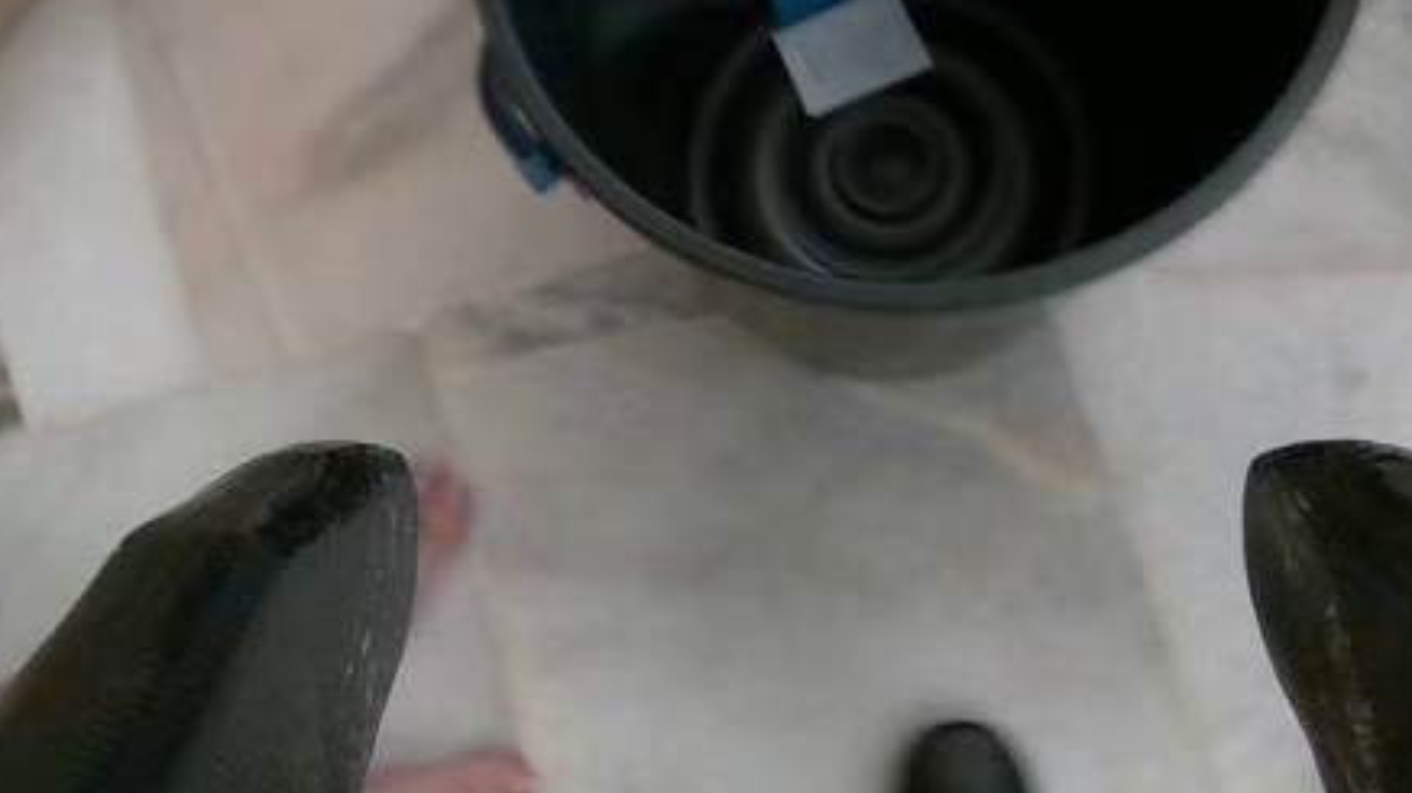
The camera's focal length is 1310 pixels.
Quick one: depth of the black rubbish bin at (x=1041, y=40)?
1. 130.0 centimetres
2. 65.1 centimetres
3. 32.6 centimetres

2.

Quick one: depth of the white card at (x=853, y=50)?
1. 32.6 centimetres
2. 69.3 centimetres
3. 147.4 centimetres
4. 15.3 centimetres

2.

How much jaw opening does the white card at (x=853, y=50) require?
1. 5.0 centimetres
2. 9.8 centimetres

1.

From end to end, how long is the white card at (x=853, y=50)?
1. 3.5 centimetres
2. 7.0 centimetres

2.

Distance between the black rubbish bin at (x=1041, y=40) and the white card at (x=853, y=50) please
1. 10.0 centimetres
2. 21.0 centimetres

1.

